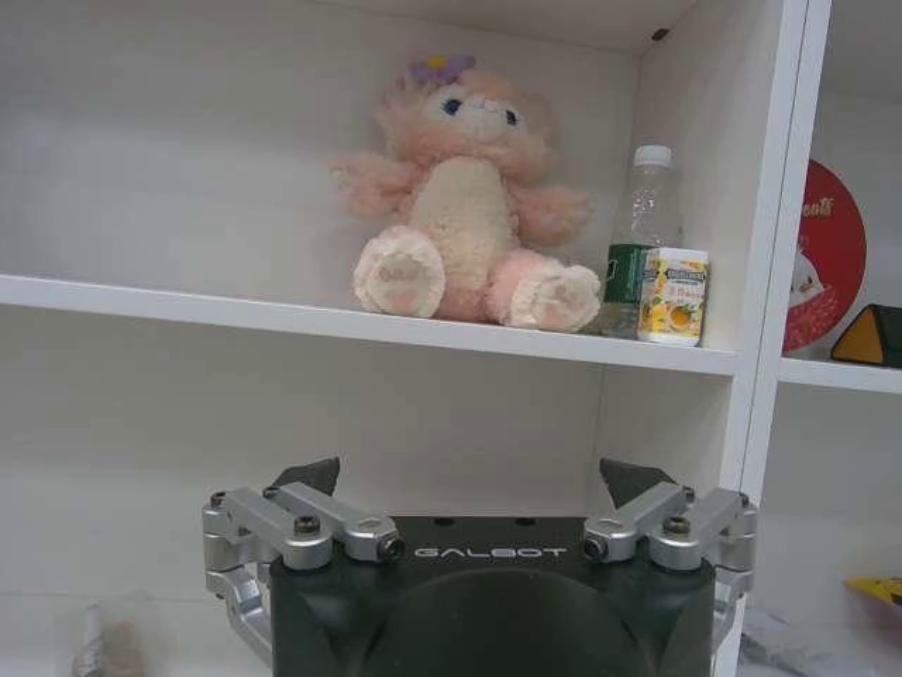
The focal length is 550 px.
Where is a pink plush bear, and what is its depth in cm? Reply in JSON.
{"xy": [455, 193], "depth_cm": 50.4}
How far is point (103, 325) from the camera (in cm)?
58.9
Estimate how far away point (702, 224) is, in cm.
47.9
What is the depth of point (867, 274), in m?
0.686
